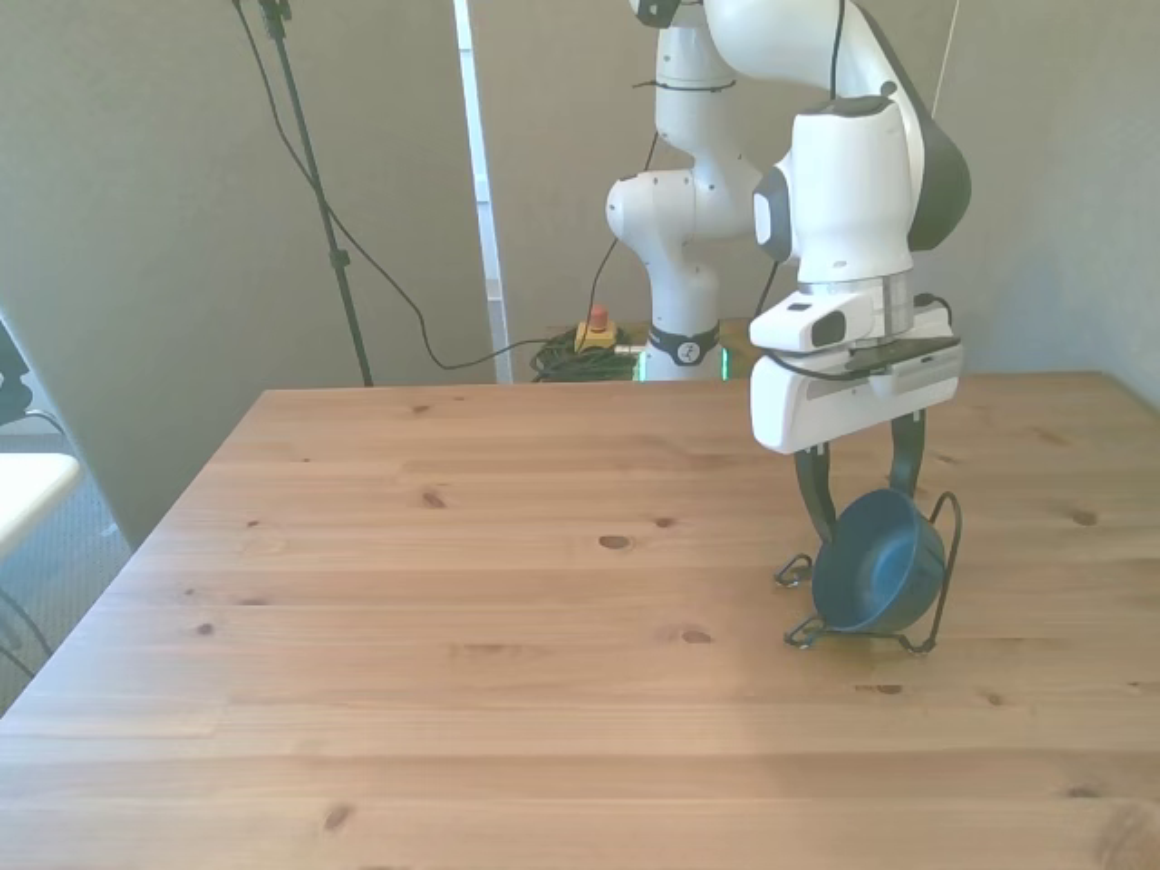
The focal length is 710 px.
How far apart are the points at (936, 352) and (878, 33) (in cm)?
30.5
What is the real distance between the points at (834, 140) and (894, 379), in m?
0.20
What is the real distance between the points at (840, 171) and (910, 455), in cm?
25.7
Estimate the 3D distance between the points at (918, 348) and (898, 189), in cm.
14.2
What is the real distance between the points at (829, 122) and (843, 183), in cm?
4.5
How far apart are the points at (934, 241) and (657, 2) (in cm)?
43.1
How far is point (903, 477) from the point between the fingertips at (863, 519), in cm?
5.1
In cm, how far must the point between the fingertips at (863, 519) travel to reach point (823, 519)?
5.4
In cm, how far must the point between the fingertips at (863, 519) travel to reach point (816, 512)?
5.6
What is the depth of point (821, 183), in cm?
52.5
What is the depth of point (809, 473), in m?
0.59
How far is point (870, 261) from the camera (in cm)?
53.0
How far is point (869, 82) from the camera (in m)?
0.65
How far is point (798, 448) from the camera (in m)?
0.59
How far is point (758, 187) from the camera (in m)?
0.62
